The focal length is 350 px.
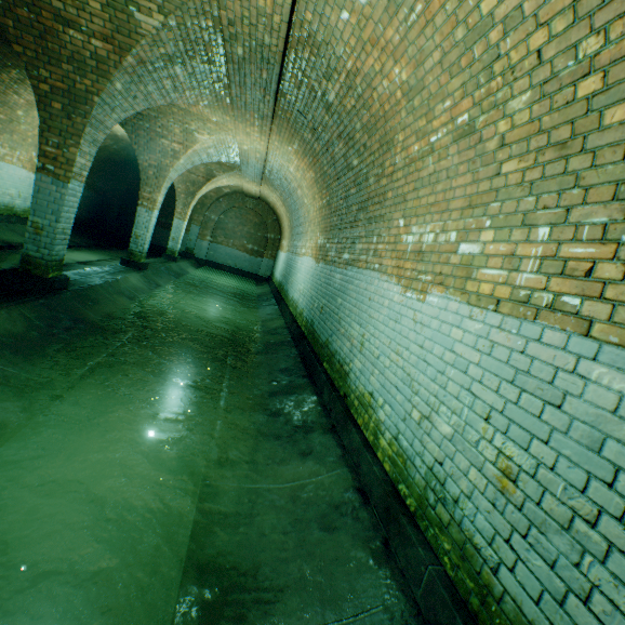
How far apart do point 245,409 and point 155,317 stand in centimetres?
405

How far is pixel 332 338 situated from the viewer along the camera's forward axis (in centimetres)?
553

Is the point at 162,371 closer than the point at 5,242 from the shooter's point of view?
Yes

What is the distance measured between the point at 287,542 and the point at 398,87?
4203 mm

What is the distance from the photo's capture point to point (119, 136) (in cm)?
1384

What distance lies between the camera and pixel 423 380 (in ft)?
9.27

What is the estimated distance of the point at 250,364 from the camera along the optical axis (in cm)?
631

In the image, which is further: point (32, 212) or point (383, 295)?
point (32, 212)

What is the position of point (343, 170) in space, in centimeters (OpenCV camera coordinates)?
(55, -249, 598)

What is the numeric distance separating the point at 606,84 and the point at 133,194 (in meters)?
21.7

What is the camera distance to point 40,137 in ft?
17.4

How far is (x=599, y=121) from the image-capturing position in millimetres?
1672

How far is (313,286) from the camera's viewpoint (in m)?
8.04

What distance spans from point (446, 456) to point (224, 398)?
321 centimetres

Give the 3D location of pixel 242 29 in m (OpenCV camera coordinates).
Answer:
(-0.87, -3.53, 4.25)

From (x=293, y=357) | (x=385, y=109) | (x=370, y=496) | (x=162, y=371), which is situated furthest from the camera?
(x=293, y=357)

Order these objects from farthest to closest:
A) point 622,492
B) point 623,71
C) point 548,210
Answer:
point 548,210
point 623,71
point 622,492

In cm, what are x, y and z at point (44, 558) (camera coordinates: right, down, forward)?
(-166, 152, 223)

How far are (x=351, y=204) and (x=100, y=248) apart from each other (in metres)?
14.6

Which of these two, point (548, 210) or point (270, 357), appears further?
point (270, 357)

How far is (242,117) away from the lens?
730 cm

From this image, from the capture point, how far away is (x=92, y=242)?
1597cm

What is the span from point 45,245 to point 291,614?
244 inches
